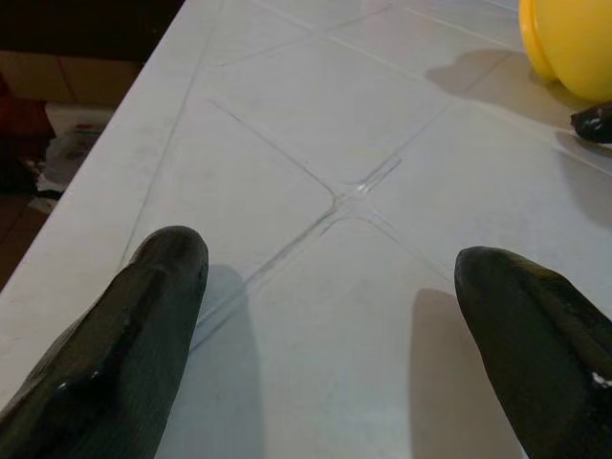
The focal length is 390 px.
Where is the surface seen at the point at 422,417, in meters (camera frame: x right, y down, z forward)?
(0.027, 0.045, 0.090)

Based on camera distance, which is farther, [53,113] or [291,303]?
[53,113]

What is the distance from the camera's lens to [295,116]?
17.6 cm

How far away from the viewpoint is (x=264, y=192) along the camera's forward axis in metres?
0.139

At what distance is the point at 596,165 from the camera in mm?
169

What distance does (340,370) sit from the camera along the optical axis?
0.316ft

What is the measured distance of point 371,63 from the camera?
0.724 feet

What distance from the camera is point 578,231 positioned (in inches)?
5.41

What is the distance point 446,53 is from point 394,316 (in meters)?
0.194

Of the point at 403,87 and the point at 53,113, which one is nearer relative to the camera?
the point at 403,87

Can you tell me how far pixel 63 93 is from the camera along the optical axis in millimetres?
881

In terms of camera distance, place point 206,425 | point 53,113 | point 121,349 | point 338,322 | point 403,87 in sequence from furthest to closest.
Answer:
point 53,113 > point 403,87 > point 338,322 > point 206,425 > point 121,349

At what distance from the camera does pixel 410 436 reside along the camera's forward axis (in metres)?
0.087

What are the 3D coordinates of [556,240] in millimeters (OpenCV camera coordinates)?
(86, 5, 134)

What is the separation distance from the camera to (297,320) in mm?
105

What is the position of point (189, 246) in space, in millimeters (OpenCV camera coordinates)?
(-27, 4, 89)

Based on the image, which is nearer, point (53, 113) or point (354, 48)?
point (354, 48)

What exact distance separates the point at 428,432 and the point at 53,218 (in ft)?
0.400

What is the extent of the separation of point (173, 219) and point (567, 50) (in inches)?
7.90

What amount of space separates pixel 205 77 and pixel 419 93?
0.360ft

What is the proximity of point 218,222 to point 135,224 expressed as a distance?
2.6cm

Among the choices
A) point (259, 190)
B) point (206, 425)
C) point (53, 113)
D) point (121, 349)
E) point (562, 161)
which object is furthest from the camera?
point (53, 113)

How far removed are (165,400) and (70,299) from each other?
4.6 cm
